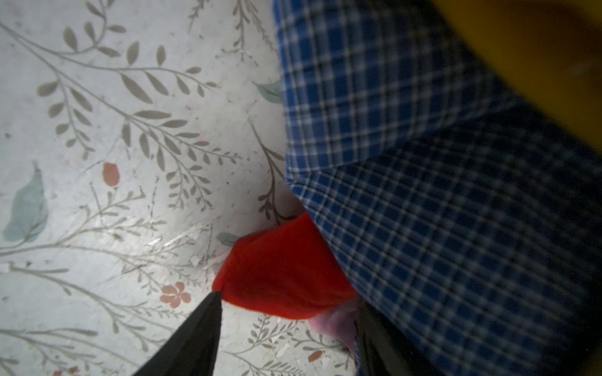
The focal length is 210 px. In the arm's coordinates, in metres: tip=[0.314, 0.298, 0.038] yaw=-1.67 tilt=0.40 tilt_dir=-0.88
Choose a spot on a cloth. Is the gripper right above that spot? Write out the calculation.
Cloth: pixel (280, 270)
Going straight down, the gripper lands at: (288, 303)
Error right in the picture ≈ -0.003 m
Error up in the picture ≈ 0.015 m
Picture right, in the arm's axes = (cos(yaw), sin(yaw)) = (cos(-1.67), sin(-1.67)) = (-0.099, -0.995)
Picture up, in the arm's axes = (-sin(yaw), cos(yaw)) = (0.995, -0.099)
Move = error right * picture right + error up * picture up = -0.003 * (-0.099, -0.995) + 0.015 * (0.995, -0.099) = (0.015, 0.002) m
Target = tip + move = (0.314, 0.298) + (0.015, 0.002) = (0.329, 0.300) m
Distance to move = sqrt(0.015^2 + 0.002^2) = 0.015 m
Lined up (within 0.02 m)? 0.015 < 0.02, so yes
